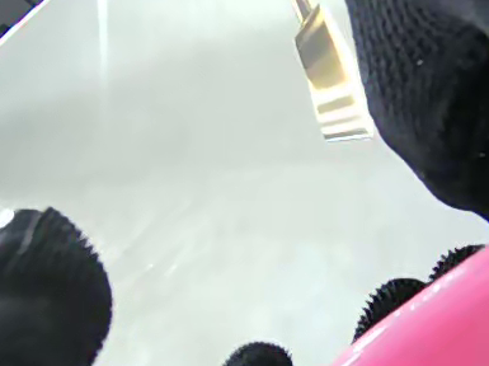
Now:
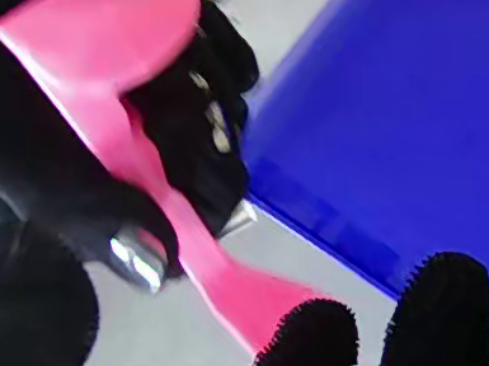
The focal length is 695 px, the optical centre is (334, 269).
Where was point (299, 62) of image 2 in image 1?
out of view
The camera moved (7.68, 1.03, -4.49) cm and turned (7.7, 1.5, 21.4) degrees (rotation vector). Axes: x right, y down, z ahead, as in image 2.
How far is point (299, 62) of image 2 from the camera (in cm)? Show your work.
In image 1: out of view, so can't triangulate
Estimated depth ~ 40.3 cm
